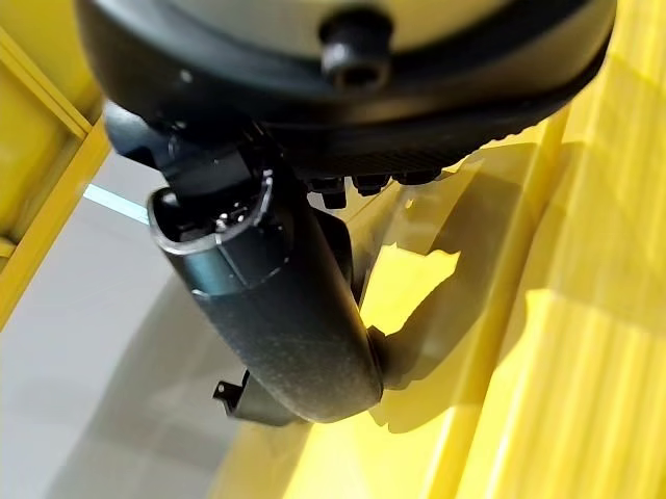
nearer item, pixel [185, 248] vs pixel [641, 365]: pixel [185, 248]
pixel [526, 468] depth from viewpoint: 7.5 centimetres
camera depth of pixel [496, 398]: 8.2 centimetres
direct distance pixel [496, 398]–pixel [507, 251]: 4.1 centimetres
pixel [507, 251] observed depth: 9.2 centimetres
